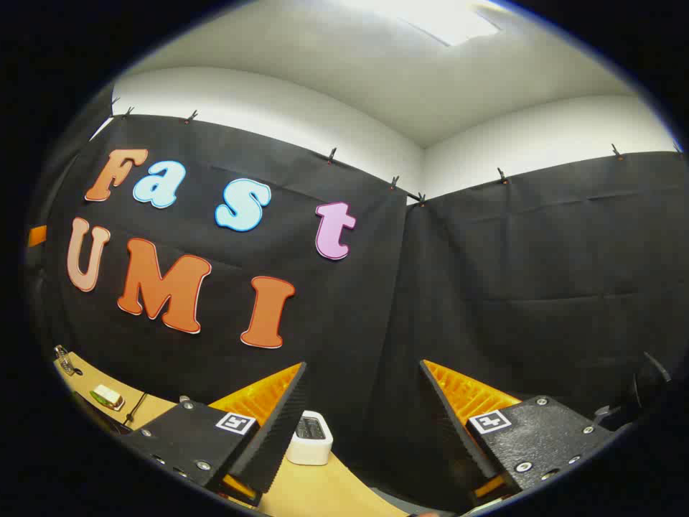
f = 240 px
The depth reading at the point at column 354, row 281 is 101 centimetres.
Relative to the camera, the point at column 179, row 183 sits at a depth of 75 centimetres.
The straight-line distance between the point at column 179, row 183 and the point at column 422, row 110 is 234 centimetres.
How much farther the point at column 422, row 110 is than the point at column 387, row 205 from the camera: 62 centimetres.
